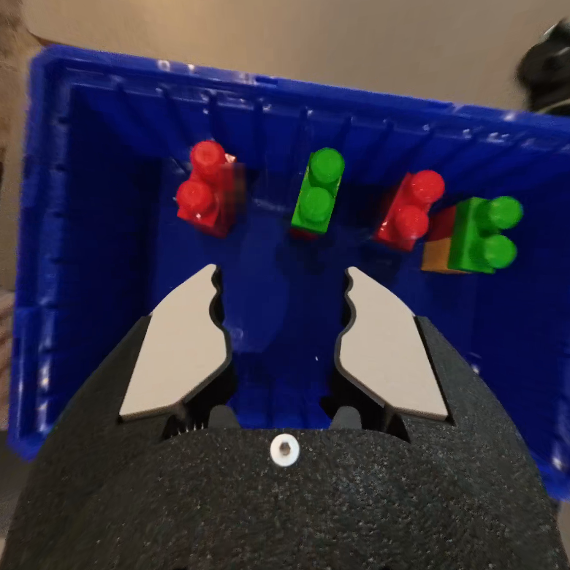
Determine whether the spot at pixel (x=177, y=176) or the spot at pixel (x=328, y=180) is closer to the camera.
The spot at pixel (x=328, y=180).
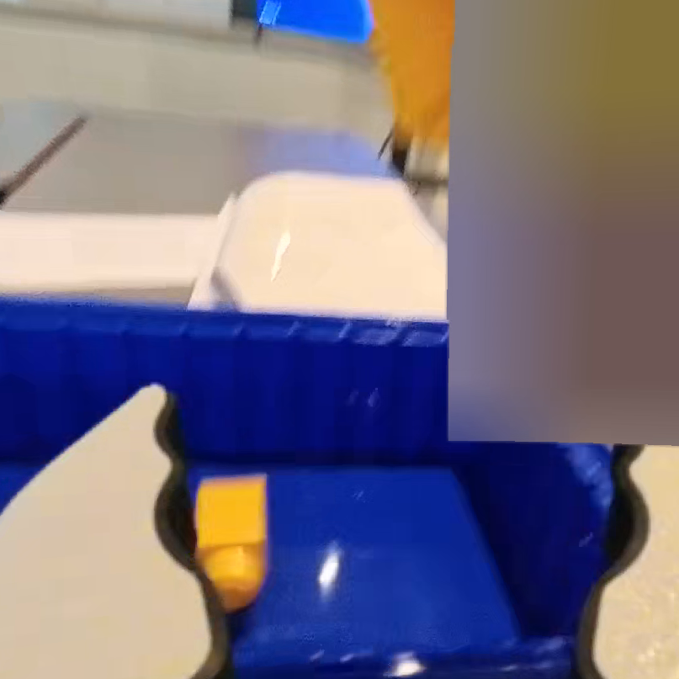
Determine whether the spot at pixel (x=18, y=604) or the spot at pixel (x=506, y=557) is closer to the camera.
The spot at pixel (x=18, y=604).
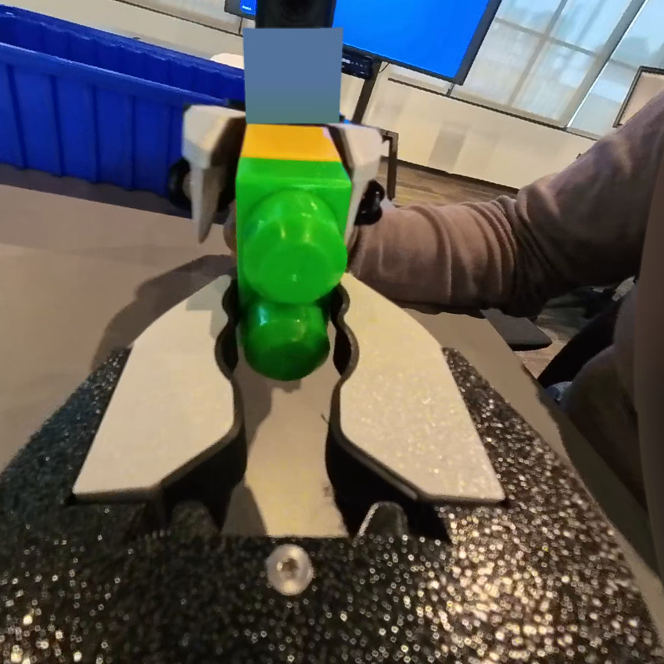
Determine whether the spot at pixel (x=209, y=11) or the spot at pixel (x=151, y=481) is closer to the camera.
The spot at pixel (x=151, y=481).
